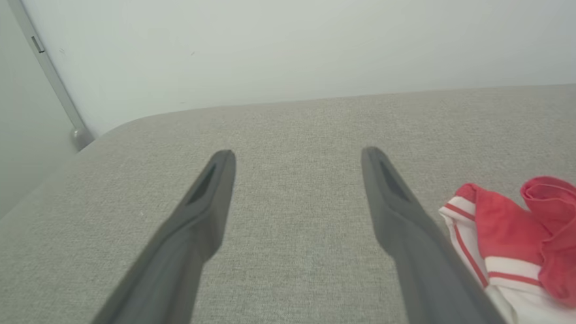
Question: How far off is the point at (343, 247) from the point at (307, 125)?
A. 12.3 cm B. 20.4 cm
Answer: B

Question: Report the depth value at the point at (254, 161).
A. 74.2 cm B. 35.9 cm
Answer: B

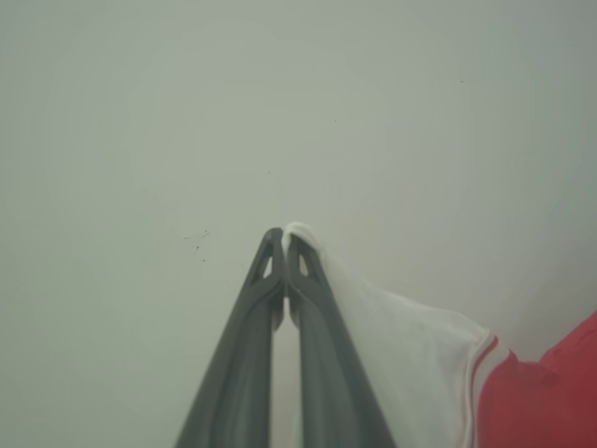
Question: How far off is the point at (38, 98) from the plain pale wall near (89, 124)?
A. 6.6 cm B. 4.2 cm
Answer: A

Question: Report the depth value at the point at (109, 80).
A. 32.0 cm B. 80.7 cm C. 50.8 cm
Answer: A

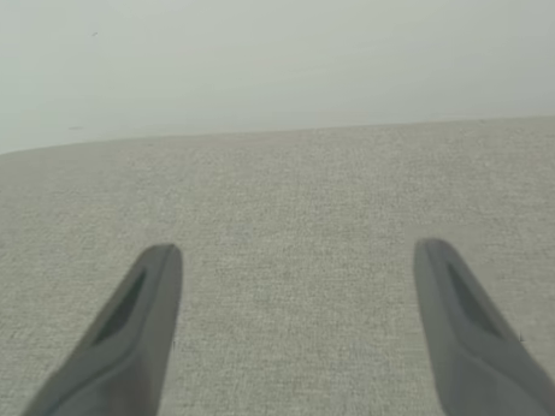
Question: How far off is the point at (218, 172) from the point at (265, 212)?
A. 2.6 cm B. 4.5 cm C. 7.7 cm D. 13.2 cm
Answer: C

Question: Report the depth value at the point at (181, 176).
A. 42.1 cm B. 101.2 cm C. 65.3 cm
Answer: A

